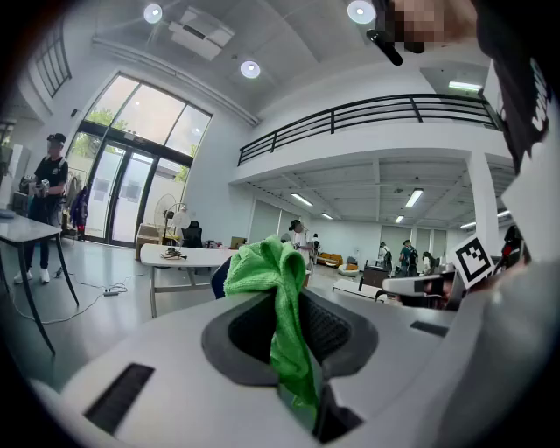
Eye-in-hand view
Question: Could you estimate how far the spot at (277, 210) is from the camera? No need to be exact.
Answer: About 5.60 m.

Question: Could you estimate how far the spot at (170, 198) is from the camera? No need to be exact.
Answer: About 2.81 m.

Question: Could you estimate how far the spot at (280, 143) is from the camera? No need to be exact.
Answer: About 2.93 m.

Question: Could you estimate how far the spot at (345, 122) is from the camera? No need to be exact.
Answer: About 1.96 m.

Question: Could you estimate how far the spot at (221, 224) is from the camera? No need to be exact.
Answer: About 3.77 m.

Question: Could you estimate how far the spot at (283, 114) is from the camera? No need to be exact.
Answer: About 3.18 m.

